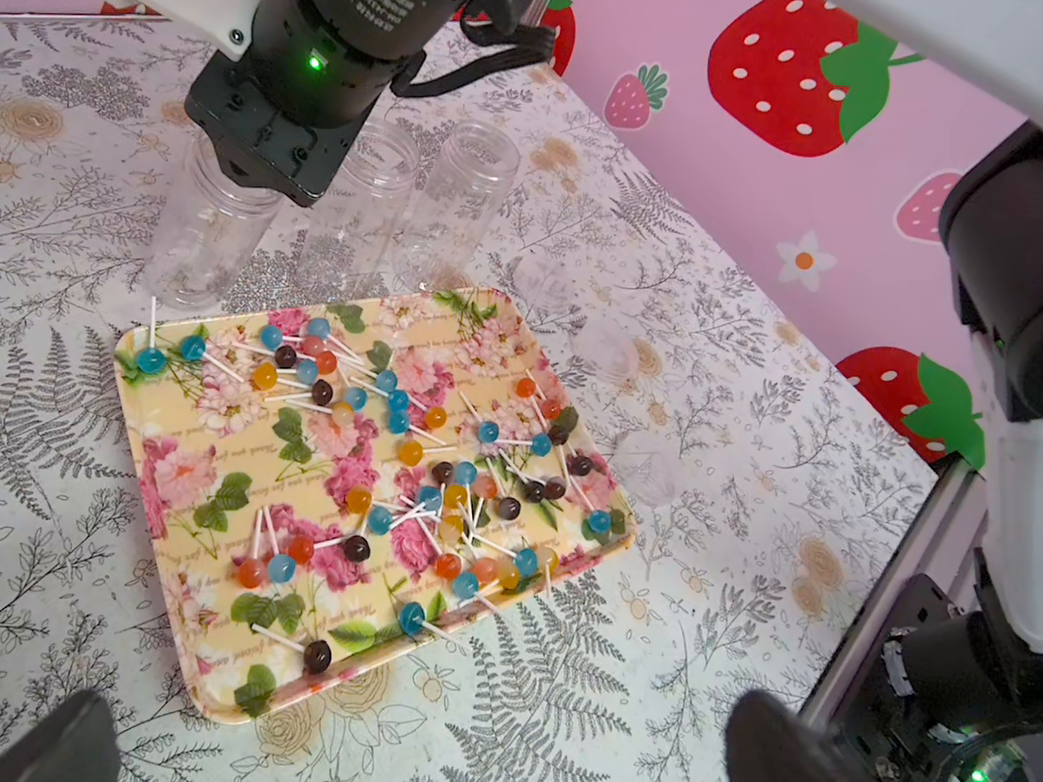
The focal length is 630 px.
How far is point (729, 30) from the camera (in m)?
0.698
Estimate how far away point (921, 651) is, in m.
0.429
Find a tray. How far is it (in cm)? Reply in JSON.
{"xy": [197, 610], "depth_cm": 30.8}
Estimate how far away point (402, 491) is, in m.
0.383
